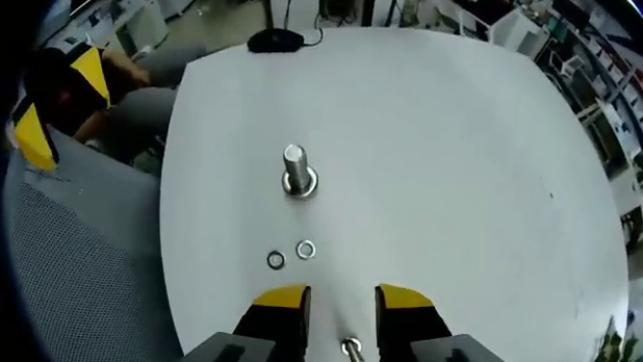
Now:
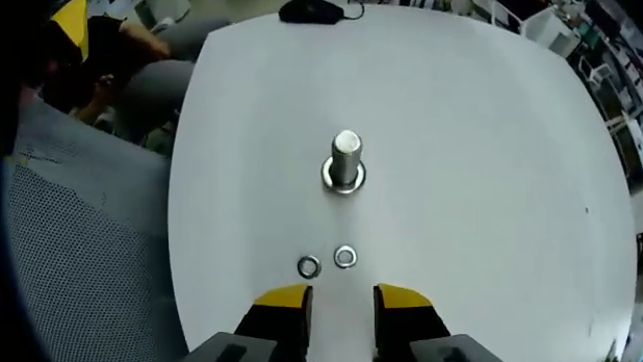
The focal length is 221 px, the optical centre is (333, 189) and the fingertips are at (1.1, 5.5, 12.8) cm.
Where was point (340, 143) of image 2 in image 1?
[288, 153]
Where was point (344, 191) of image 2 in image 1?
[302, 195]
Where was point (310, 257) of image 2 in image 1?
[277, 252]
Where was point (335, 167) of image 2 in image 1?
[291, 175]
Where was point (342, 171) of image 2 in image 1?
[296, 177]
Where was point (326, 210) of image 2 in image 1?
[287, 212]
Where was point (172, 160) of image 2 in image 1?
[161, 181]
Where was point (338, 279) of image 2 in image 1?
[302, 269]
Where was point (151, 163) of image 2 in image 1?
[143, 183]
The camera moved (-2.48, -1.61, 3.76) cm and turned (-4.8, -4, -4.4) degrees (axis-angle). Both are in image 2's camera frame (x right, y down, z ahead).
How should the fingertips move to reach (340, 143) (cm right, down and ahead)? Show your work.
In image 1: (288, 153)
Lens distortion: small
Corrected for the turn = (288, 153) rotated by (4.8, 4, 4.4) degrees = (307, 131)
Disparity in x = 307 - 340 = -33 px
Pixels from centre = 307 - 333 = -26 px
Depth = (focal length * move right - pixels from centre * move ahead) / disparity = (221 * (-2.48) - (-26) * 3.76) / (-33) = (-548.08 - (-97.76)) / (-33) = -450.32 / (-33) = 13.6 cm
Right of the camera = (x - centre x) * depth / focal length = (340 - 333) * 13.6 / 221 = 0.4 cm
Down from the camera = (y - centre y) * depth / focal length = (143 - 189) * 13.6 / 221 = -2.8 cm
Offset = (right, down, depth) - fingertips = (0.4, -2.8, 13.6) - (1.1, 5.5, 12.8) = (-0.7, -8.3, 0.8) cm
If I closed now, would that point be between the fingertips? no
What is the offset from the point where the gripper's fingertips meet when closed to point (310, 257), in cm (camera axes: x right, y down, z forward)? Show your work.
In image 1: (277, 252)
Lens distortion: small
Corrected for the turn = (277, 252) rotated by (4.8, 4, 4.4) degrees = (290, 228)
Disparity in y = 228 - 257 = -29 px
Pixels from centre = 228 - 189 = 39 px
Depth = (focal length * move down - pixels from centre * move ahead) / disparity = (221 * (-1.61) - 39 * 3.76) / (-29) = (-355.81 - 146.64) / (-29) = -502.45 / (-29) = 17.3 cm
Right of the camera: about -1.8 cm
Down from the camera: about 5.5 cm
Offset = (right, down, depth) - fingertips = (-1.8, 5.5, 17.3) - (1.1, 5.5, 12.8) = (-2.9, 0.0, 4.5) cm
If I closed now, would that point be between the fingertips? no
